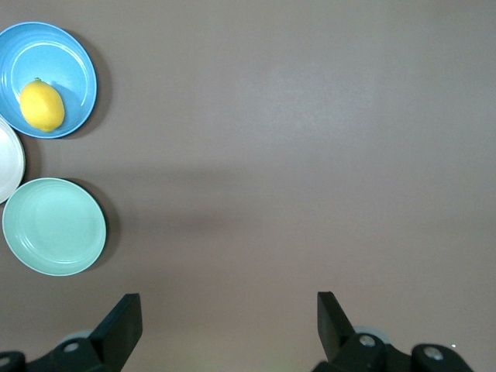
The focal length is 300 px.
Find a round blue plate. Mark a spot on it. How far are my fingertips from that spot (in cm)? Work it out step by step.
Where the fingertips would meet: pixel (229, 296), depth ~ 16.4 cm
Round blue plate: pixel (70, 58), depth ~ 54.1 cm
Ahead = object depth - fingertip depth = 54.1 - 16.4 = 37.7 cm
Right of the fingertips ~ -31.5 cm
Down from the fingertips ~ -29.4 cm
Distance = sqrt(ahead**2 + right**2 + down**2) = sqrt(37.7**2 + (-31.5)**2 + (-29.4)**2) = 57.3 cm
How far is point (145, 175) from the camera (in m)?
0.584
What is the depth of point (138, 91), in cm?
55.6
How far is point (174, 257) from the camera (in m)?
0.615
